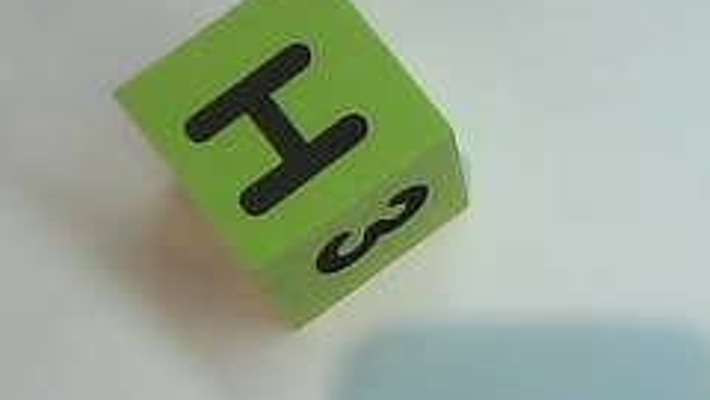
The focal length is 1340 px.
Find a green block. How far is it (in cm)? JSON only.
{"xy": [309, 149], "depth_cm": 27.5}
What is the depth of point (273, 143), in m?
0.28
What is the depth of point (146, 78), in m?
0.28
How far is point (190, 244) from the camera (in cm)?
32.3
